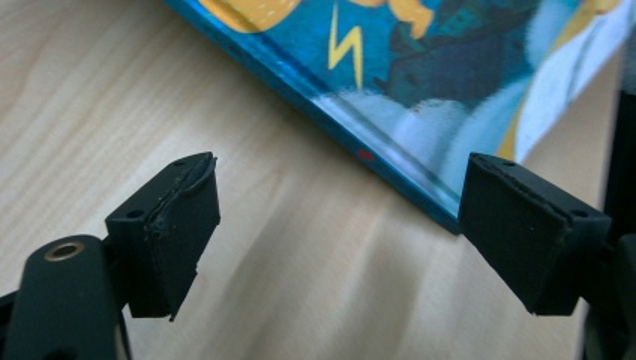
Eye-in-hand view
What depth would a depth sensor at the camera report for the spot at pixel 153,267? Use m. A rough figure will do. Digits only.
0.06
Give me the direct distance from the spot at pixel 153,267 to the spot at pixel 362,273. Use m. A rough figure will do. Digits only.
0.08
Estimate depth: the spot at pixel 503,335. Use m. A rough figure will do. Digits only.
0.11
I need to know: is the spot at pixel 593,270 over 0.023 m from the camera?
Yes
